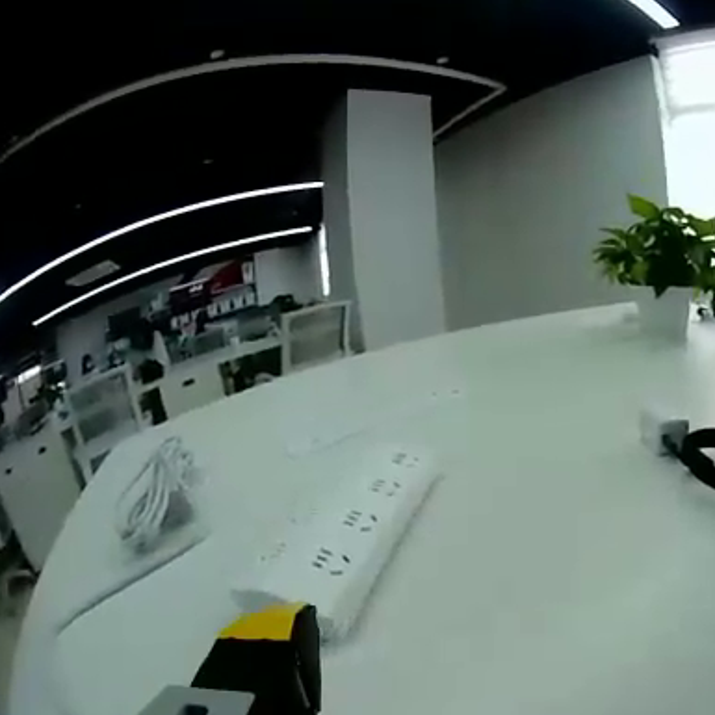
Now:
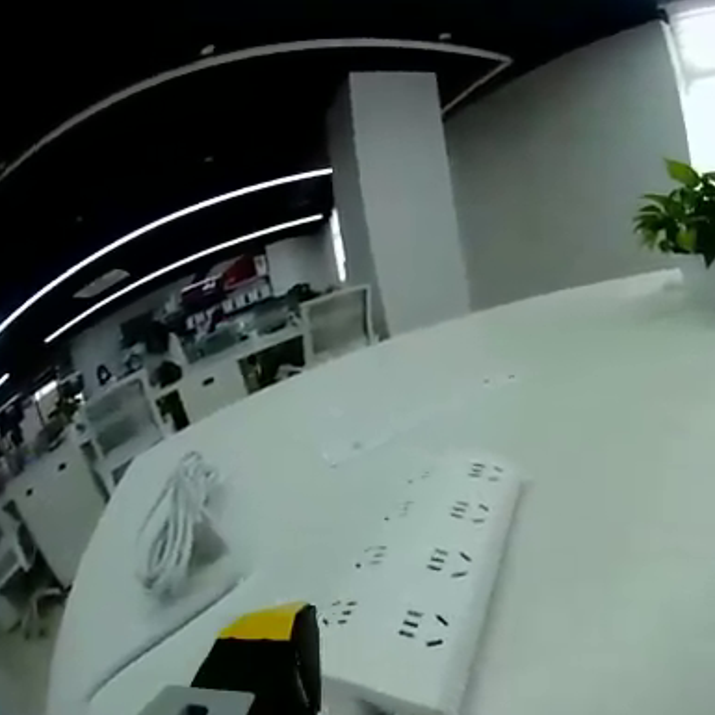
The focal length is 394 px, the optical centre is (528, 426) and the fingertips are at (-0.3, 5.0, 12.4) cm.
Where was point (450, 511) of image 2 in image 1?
[370, 486]
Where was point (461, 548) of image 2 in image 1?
[372, 512]
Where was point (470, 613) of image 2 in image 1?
[371, 557]
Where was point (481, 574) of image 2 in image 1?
[384, 531]
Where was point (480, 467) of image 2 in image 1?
[402, 456]
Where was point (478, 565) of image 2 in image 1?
[382, 524]
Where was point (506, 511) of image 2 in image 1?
[416, 492]
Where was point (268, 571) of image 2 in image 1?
[227, 531]
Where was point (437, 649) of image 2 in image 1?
[338, 577]
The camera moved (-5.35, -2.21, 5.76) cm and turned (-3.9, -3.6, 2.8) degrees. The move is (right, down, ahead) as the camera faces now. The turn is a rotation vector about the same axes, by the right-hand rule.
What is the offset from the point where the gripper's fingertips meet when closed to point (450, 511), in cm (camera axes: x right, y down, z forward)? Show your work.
In image 1: (370, 486)
Lens distortion: too large to triangulate
Depth ≈ 24.5 cm
Right of the camera ≈ -5.0 cm
Down from the camera ≈ 5.4 cm
From the fingertips = (right, down, depth) − fingertips = (-5.0, 5.4, 24.5) − (-0.3, 5.0, 12.4) = (-4.7, 0.4, 12.1) cm
Between the fingers? no
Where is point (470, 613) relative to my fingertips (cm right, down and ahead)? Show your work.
In image 1: (371, 557)
Lens distortion: noticeable, but triangulation still works here
With the camera's turn undone = (371, 557) rotated by (3.9, 3.6, -2.8) degrees = (407, 532)
Parallax in y = 532 − 613 = -81 px
Pixels from centre = 532 − 426 = 106 px
Depth = (focal length × move down − pixels from centre × move ahead) ÷ parallax = (394 × (-2.21) − 106 × 5.76) ÷ (-81) = (-870.74 − 610.56) ÷ (-81) = -1481.3 ÷ (-81) = 18.3 cm
Right of the camera ≈ -2.9 cm
Down from the camera ≈ 9.5 cm
From the fingertips = (right, down, depth) − fingertips = (-2.9, 9.5, 18.3) − (-0.3, 5.0, 12.4) = (-2.6, 4.5, 5.9) cm
Between the fingers? no
